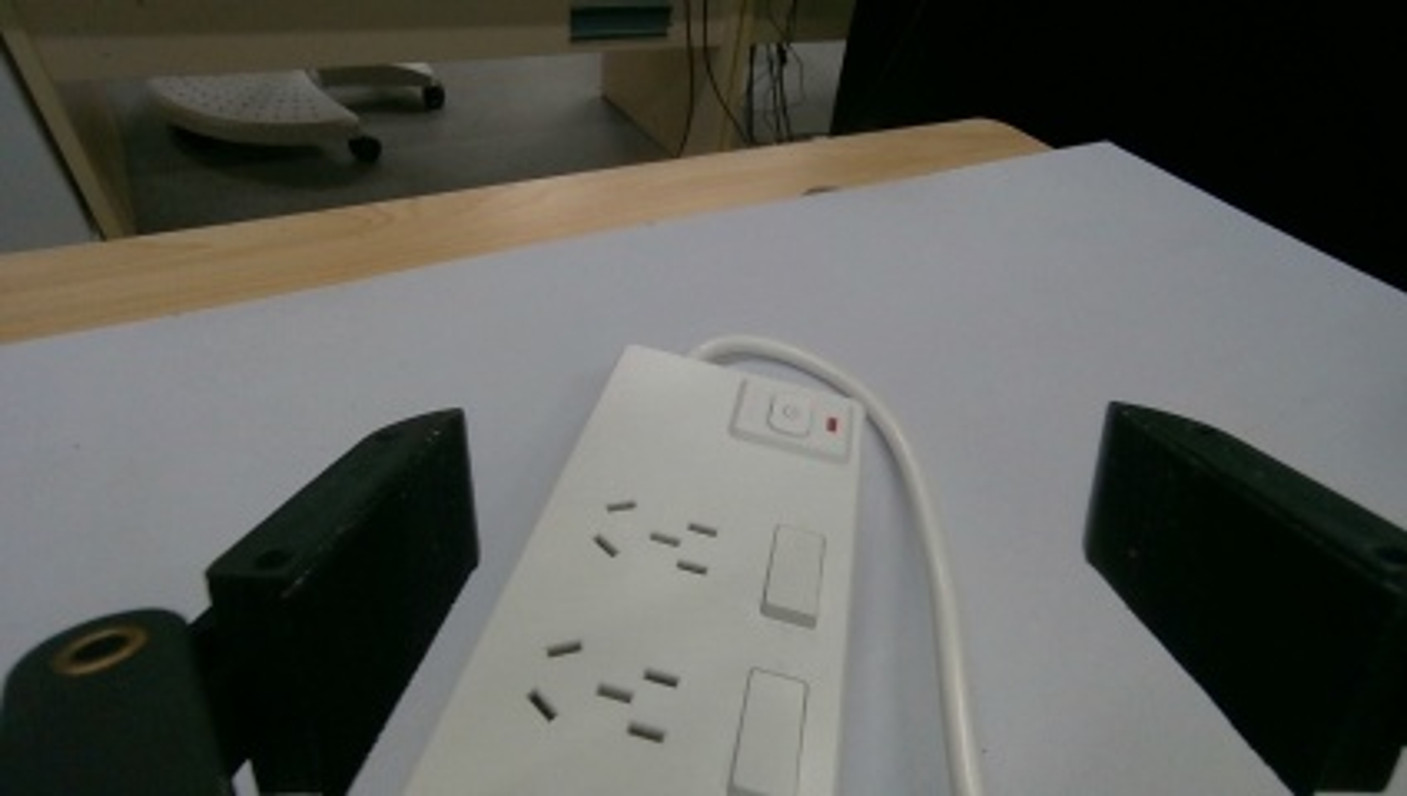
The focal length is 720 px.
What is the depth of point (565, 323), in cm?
29.3
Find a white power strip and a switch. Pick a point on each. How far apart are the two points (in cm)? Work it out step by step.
White power strip: pixel (652, 684), depth: about 16.3 cm
Switch: pixel (774, 704), depth: about 16.3 cm
Difference across the image: about 2.8 cm
Depth difference = 16.3 - 16.3 = 0.0 cm
Total distance = sqrt(difference across the image^2 + depth difference^2) = sqrt(2.8^2 + 0.0^2) = 2.8 cm
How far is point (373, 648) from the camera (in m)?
0.074
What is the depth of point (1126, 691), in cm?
20.5
